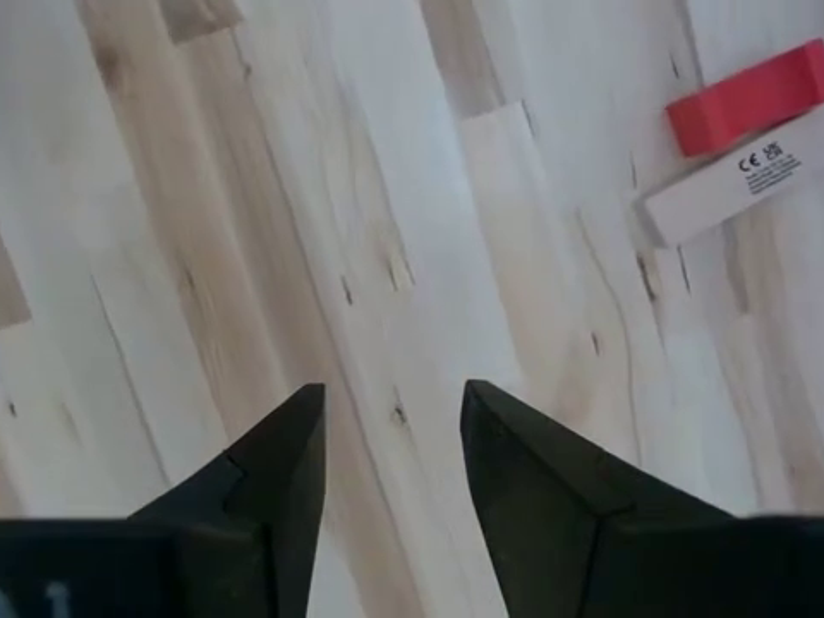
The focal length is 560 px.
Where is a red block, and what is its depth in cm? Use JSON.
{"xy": [787, 84], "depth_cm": 27.3}
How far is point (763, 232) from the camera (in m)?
0.303
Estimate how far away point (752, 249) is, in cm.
30.4
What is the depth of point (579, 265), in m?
0.309
